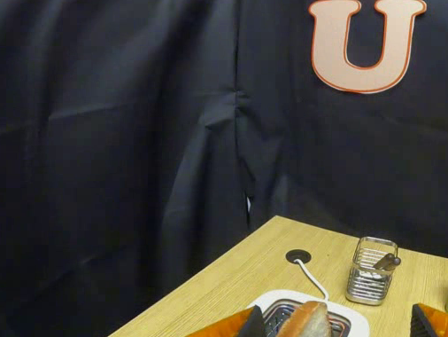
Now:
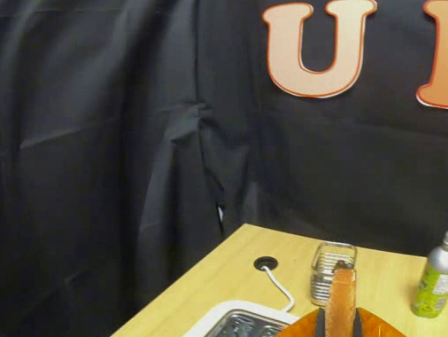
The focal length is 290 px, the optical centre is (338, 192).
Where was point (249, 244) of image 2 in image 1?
[281, 236]
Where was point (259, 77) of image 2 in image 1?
[301, 70]
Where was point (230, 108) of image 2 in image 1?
[269, 99]
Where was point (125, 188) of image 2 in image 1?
[154, 171]
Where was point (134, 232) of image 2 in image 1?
[158, 217]
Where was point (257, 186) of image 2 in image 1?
[288, 180]
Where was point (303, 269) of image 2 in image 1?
[337, 264]
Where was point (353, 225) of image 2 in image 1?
[387, 224]
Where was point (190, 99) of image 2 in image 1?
[228, 86]
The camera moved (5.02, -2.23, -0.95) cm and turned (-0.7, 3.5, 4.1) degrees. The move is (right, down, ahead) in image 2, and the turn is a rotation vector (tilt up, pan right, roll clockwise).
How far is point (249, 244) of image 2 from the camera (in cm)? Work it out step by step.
Match in image 1: (281, 236)
Lens distortion: too large to triangulate
Depth by eye ≈ 70.1 cm
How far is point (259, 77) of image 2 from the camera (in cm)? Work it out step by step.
Match in image 1: (301, 70)
Lens distortion: too large to triangulate
Depth by eye ≈ 79.6 cm
